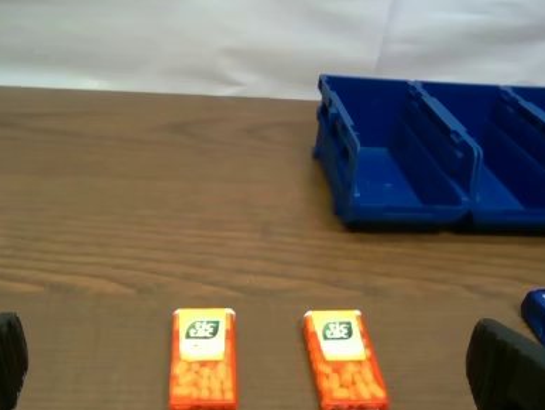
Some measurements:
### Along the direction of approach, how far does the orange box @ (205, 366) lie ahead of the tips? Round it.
Around 11 centimeters to go.

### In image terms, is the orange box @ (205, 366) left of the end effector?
Yes.

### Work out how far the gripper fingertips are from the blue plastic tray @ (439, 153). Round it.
Looks like 35 centimeters.

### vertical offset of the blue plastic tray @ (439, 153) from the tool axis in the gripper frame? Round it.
You'd move 8 centimeters down.

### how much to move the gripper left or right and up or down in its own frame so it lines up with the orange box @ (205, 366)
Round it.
You'd move 3 centimeters left and 14 centimeters down.

